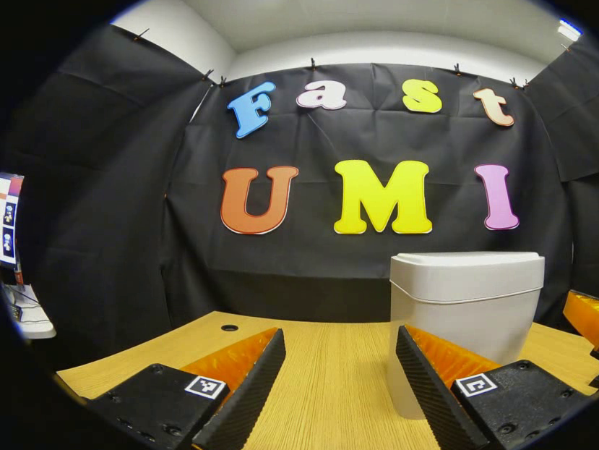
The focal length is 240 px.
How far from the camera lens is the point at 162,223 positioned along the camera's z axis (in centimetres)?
74.1

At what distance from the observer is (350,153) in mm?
742

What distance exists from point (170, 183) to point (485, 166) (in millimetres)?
1151

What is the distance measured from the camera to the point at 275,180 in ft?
2.529

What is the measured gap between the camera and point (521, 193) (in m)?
0.546

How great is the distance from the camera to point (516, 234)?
547 millimetres

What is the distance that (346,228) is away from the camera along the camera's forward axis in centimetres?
70.8

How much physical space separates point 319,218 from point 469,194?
1.720 feet

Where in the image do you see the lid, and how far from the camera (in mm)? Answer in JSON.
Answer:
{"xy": [467, 272], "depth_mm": 167}

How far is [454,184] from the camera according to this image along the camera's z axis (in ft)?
2.128

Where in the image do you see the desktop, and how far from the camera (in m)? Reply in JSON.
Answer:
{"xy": [325, 396], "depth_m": 0.278}

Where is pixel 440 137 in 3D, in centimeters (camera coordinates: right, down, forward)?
(50.1, -38.4, 68.2)

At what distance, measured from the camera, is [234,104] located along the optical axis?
0.859m

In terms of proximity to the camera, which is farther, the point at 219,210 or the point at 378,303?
the point at 219,210

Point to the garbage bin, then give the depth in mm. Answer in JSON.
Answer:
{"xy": [467, 330], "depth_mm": 164}

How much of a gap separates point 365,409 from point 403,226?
593mm

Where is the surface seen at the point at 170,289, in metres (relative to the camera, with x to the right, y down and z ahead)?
(-0.492, 0.256, 0.731)

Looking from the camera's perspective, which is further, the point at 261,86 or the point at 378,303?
the point at 261,86

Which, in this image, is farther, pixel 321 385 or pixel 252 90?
pixel 252 90

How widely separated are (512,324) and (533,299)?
1.69 inches
